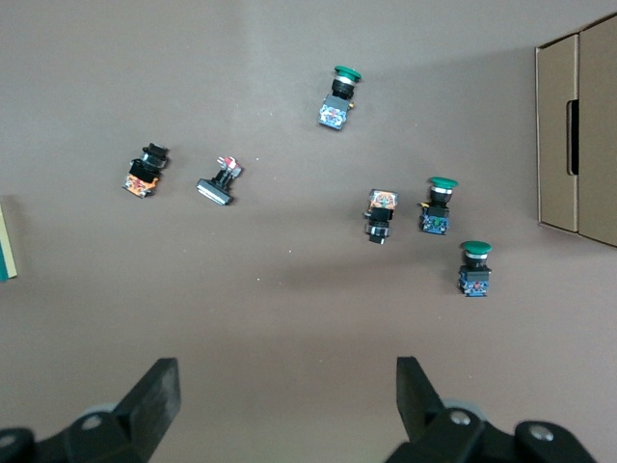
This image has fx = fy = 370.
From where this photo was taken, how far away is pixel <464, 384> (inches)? 24.0 inches.
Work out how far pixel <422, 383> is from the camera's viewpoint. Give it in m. 0.123 metres.
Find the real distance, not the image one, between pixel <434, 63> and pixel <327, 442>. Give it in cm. 62.6 centimetres.
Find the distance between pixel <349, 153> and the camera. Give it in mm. 537 millimetres.
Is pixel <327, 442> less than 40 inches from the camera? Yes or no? Yes.
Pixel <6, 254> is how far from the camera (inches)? 22.7 inches.
